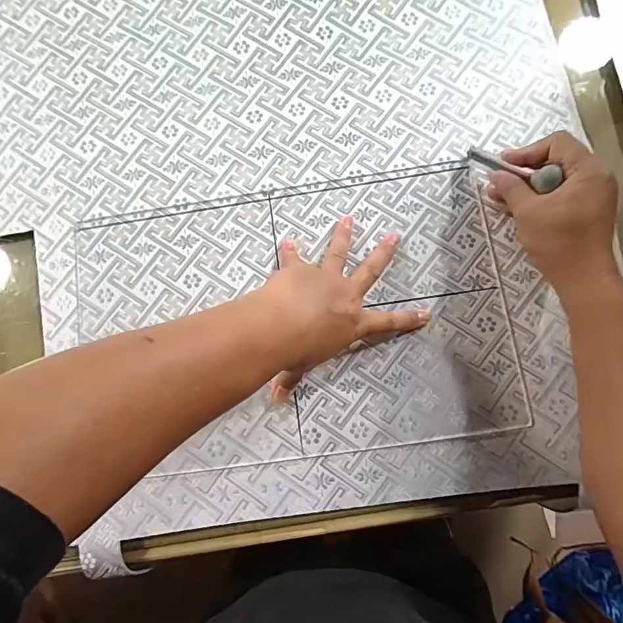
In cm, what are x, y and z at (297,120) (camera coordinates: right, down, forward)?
(-1.5, -20.2, 43.2)

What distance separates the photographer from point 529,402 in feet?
1.241

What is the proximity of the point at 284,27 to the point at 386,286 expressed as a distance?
0.307 m

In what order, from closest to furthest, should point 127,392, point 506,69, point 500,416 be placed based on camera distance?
point 127,392 → point 500,416 → point 506,69

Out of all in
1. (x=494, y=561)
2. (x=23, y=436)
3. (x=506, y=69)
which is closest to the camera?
(x=23, y=436)

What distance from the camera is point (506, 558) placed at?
3.948ft

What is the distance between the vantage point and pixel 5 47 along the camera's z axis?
472 mm

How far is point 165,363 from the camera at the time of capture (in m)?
0.212

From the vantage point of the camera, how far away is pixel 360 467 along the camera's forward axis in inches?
15.09

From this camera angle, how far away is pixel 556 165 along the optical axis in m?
0.322

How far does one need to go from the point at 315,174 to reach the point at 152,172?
0.577 ft

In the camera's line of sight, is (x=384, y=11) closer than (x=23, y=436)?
No

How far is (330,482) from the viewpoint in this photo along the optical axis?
0.383 meters

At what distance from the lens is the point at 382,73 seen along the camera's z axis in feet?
1.416

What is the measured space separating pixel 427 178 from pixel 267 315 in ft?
0.829

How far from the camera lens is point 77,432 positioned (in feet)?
0.560

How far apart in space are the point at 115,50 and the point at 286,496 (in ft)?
1.683

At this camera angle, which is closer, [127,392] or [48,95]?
[127,392]

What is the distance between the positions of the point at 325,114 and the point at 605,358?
0.340 m

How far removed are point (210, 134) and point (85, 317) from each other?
0.232 meters

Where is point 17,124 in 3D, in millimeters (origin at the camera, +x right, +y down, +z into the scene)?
(-329, -209, 456)

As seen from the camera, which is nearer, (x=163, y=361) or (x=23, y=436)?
(x=23, y=436)

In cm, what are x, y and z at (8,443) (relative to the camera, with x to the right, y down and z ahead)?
(-11.4, 4.9, 15.3)
